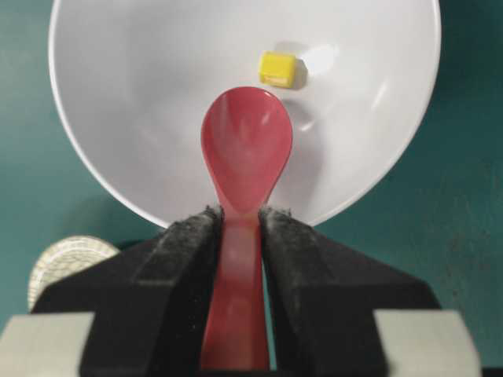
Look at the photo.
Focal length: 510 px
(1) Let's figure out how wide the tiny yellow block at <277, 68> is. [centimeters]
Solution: 1.6 cm
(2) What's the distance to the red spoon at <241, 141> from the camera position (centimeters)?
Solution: 18.3 cm
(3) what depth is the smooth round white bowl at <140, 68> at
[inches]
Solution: 9.1 in
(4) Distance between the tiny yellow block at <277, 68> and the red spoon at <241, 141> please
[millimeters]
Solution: 62 mm
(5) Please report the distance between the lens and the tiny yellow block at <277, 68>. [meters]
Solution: 0.230 m
